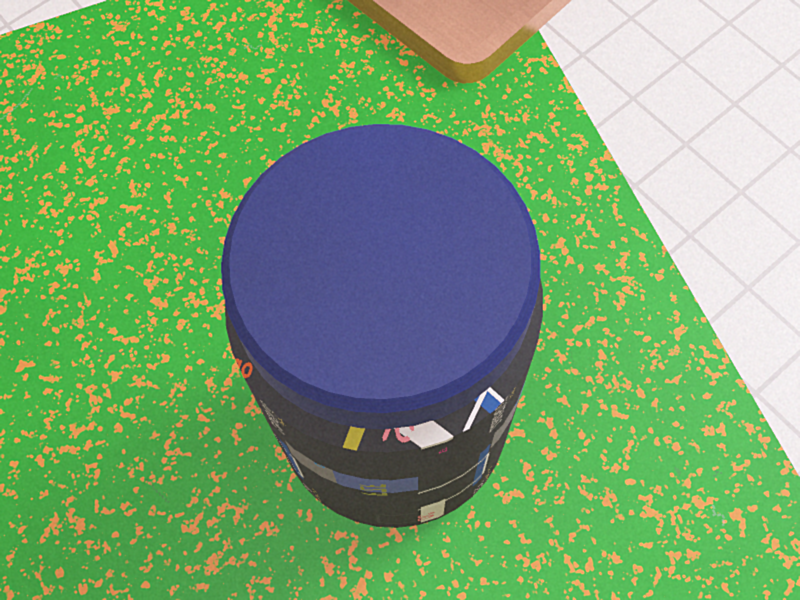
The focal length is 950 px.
Q: Could you estimate how far the jar at <384, 316> is from the camera, in cm? Just the number.
A: 17.6
Q: So how far away from us is pixel <110, 308> in this picture, in cm? Just the number.
A: 30.0
Q: Work out how far pixel <747, 397> is from the jar at <384, 316>. Measure in cm. Just the number.
A: 15.5
Q: Report the depth value at pixel <220, 218>. Measure in cm. Just the number.
A: 31.2
Q: Has pixel <522, 203> got more than 38 centimetres of space between it and the camera?
A: nope
